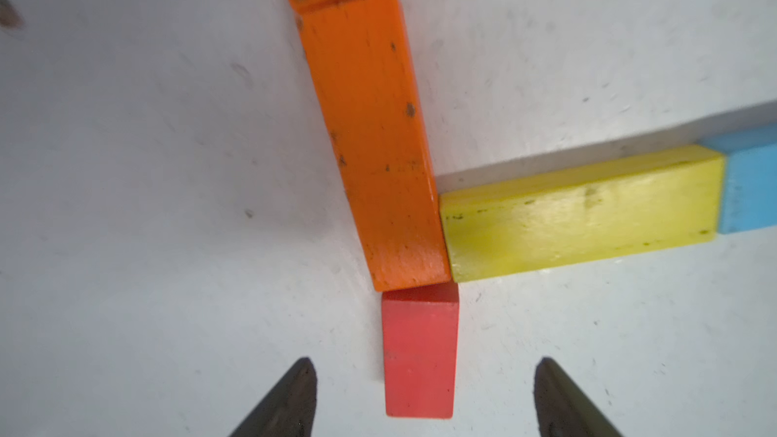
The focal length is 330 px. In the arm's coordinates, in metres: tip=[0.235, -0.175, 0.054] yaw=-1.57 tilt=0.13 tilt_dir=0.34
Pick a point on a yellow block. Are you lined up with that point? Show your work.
Yellow block: at (639, 204)
Where the gripper would land: (411, 297)
Gap right in the picture ≈ 0.072 m
Gap up in the picture ≈ 0.037 m
Picture right, in the arm's axes = (cos(yaw), sin(yaw)) = (cos(-1.57), sin(-1.57)) = (0.001, -1.000)
Picture up, in the arm's axes = (-sin(yaw), cos(yaw)) = (1.000, 0.001)
Move = gap right × picture right + gap up × picture up = 0.072 × (0.001, -1.000) + 0.037 × (1.000, 0.001) = (0.037, -0.072) m
Goal = tip + move = (0.235, -0.175) + (0.037, -0.072) = (0.272, -0.247) m
Distance to move = √(0.037² + (-0.072)²) = 0.081 m
Lined up (within 0.02 m)? 0.081 ≥ 0.02, so no
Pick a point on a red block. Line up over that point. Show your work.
Red block: at (419, 312)
Where the gripper would land: (411, 297)
Gap right in the picture ≈ 0.003 m
Gap up in the picture ≈ -0.007 m
Picture right, in the arm's axes = (cos(yaw), sin(yaw)) = (cos(-1.57), sin(-1.57)) = (0.001, -1.000)
Picture up, in the arm's axes = (-sin(yaw), cos(yaw)) = (1.000, 0.001)
Move = gap right × picture right + gap up × picture up = 0.003 × (0.001, -1.000) + (-0.007) × (1.000, 0.001) = (-0.007, -0.003) m
Goal = tip + move = (0.235, -0.175) + (-0.007, -0.003) = (0.228, -0.178) m
Distance to move = √((-0.007)² + (-0.003)²) = 0.008 m
Already lined up (within 0.02 m)? 0.008 < 0.02, so yes
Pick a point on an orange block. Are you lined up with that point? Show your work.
Orange block: at (354, 38)
Where the gripper would land: (411, 297)
Gap right in the picture ≈ -0.016 m
Gap up in the picture ≈ 0.083 m
Picture right, in the arm's axes = (cos(yaw), sin(yaw)) = (cos(-1.57), sin(-1.57)) = (0.001, -1.000)
Picture up, in the arm's axes = (-sin(yaw), cos(yaw)) = (1.000, 0.001)
Move = gap right × picture right + gap up × picture up = -0.016 × (0.001, -1.000) + 0.083 × (1.000, 0.001) = (0.083, 0.016) m
Goal = tip + move = (0.235, -0.175) + (0.083, 0.016) = (0.318, -0.159) m
Distance to move = √(0.083² + 0.016²) = 0.085 m
Lined up (within 0.02 m)? 0.085 ≥ 0.02, so no
